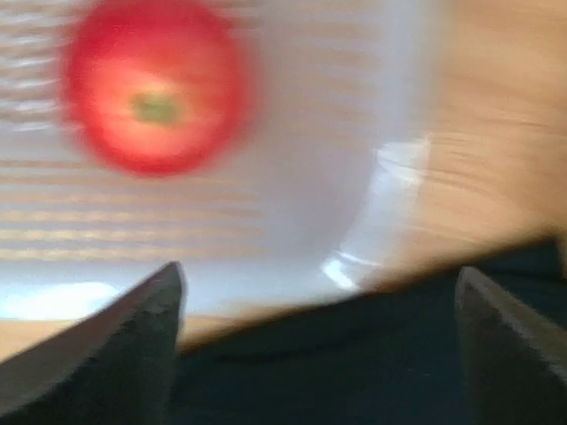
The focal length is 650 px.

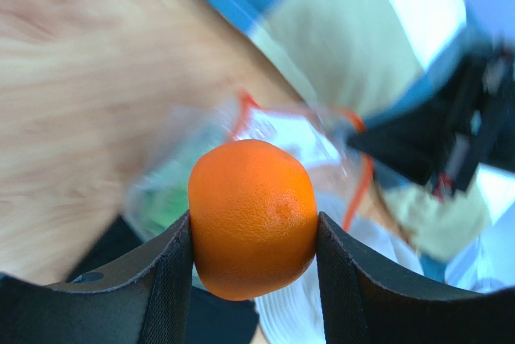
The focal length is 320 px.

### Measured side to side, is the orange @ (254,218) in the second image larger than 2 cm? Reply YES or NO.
YES

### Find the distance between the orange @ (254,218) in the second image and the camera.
From the lens, the orange @ (254,218) in the second image is about 12.1 cm away.

